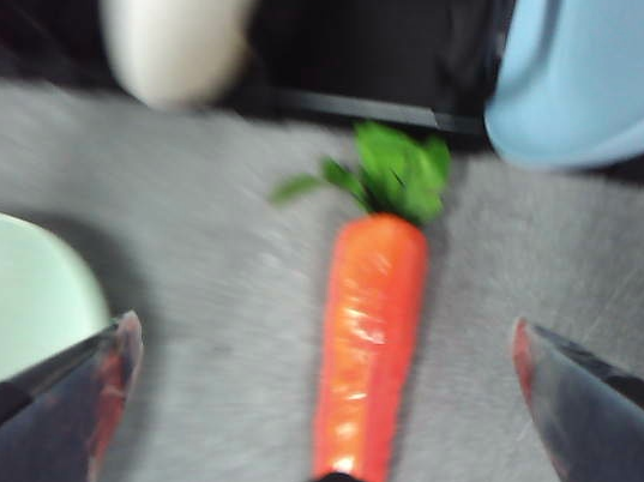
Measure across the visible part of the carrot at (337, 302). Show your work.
True size ≈ 13.6 cm
Opposite edges: (314, 424), (372, 123)
Size in the image = √((372 - 314)² + (424 - 123)²) = 307 px
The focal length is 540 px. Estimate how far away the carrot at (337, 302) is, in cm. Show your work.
Depth = focal length × true size / size in the image = 540 × 13.6 / 307 = 23.9 cm
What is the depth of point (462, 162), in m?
0.266
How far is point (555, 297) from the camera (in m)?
0.234
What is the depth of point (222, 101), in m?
0.293
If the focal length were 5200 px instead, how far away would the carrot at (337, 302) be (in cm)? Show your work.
Depth = focal length × true size / size in the image = 5200 × 13.6 / 307 = 230.4 cm
